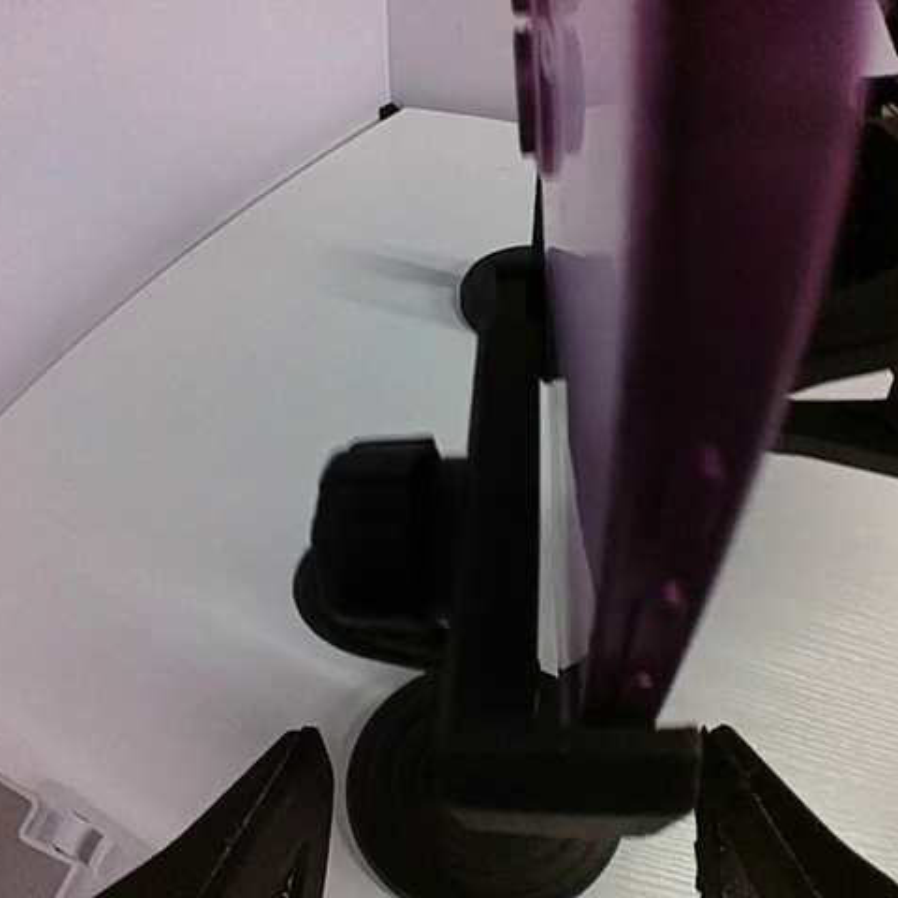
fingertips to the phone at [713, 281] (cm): 8
